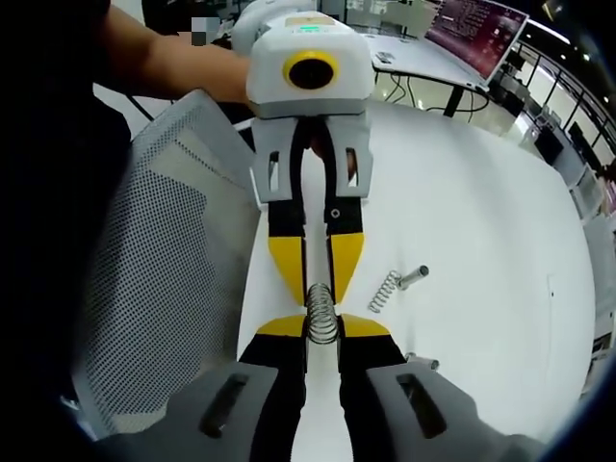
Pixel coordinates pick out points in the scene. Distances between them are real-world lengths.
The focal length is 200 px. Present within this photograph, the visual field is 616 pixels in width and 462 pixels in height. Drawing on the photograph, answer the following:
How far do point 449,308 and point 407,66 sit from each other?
37.5 cm

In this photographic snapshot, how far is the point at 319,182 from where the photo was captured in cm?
29.1

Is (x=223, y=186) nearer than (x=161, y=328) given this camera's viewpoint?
No

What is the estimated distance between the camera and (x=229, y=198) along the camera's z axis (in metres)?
0.24

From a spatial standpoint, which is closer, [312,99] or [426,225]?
[312,99]

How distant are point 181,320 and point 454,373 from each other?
0.32 m

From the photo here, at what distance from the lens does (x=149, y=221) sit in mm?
144

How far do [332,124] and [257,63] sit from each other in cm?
6.3

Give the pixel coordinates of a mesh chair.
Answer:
(165,232)

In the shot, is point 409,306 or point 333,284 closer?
point 333,284

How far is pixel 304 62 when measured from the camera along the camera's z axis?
2.78 inches

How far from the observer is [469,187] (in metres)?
0.29

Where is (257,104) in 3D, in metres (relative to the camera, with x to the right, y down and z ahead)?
(-0.033, -0.071, 0.098)

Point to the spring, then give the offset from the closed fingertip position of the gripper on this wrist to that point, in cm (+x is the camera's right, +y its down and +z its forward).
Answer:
(320, 312), offset (-0.1, -1.1, -0.8)

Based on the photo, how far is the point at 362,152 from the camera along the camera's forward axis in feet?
0.40

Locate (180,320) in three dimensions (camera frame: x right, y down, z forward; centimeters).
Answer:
(-13.9, 9.5, 16.1)

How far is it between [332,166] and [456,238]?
0.759ft

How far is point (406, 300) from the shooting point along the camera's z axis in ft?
0.69

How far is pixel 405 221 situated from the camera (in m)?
0.26

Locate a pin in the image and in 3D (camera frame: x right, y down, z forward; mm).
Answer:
(416,275), at (96, 45, 176)
